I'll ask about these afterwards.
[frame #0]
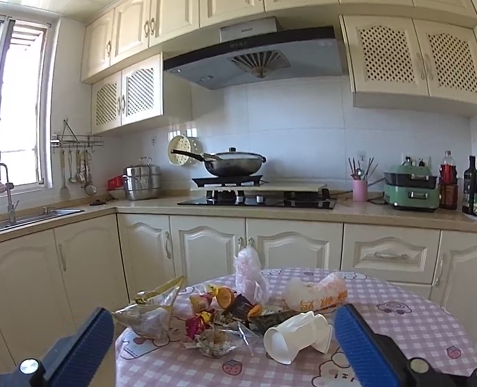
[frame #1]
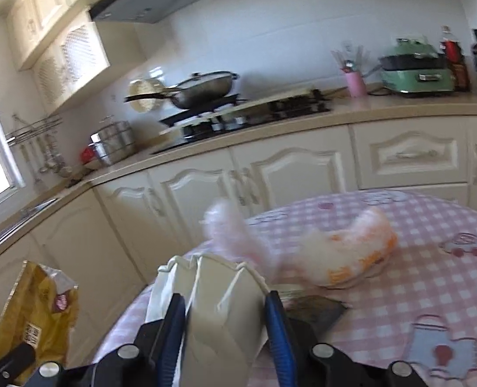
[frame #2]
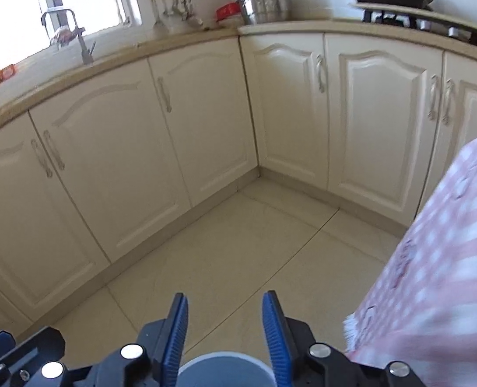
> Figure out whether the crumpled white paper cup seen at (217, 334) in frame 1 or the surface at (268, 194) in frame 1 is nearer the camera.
The crumpled white paper cup seen at (217, 334) in frame 1.
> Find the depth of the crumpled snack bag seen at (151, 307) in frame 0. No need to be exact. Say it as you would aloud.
Thirty-four centimetres.
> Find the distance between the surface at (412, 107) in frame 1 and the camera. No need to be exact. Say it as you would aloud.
Sixty-five centimetres.
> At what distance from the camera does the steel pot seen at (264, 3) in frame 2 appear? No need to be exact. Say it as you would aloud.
One hundred fourteen centimetres.
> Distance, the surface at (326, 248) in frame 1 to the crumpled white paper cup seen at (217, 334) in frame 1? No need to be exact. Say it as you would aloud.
Twenty centimetres.
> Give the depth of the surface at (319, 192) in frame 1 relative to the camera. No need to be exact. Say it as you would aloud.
Eighty-nine centimetres.
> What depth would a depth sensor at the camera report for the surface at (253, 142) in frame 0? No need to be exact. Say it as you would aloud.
One hundred seventy centimetres.
